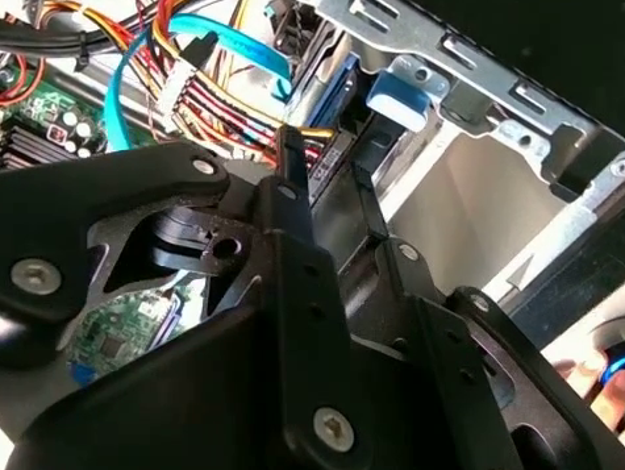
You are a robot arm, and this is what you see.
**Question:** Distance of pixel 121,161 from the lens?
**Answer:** Approx. 0.096 m.

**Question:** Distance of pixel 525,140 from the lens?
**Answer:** Approx. 0.149 m.

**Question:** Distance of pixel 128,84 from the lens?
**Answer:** Approx. 0.299 m.

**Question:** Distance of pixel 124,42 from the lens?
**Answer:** Approx. 0.223 m.

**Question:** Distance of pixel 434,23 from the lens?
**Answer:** Approx. 0.122 m.

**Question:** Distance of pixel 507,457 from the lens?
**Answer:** Approx. 0.076 m.

